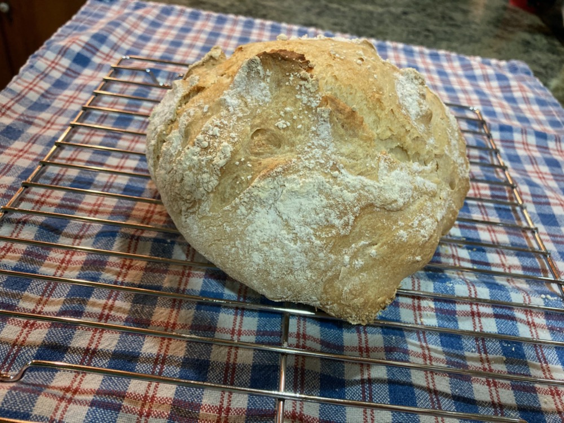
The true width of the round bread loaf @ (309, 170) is 21 cm.
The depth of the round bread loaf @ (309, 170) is 37 cm.
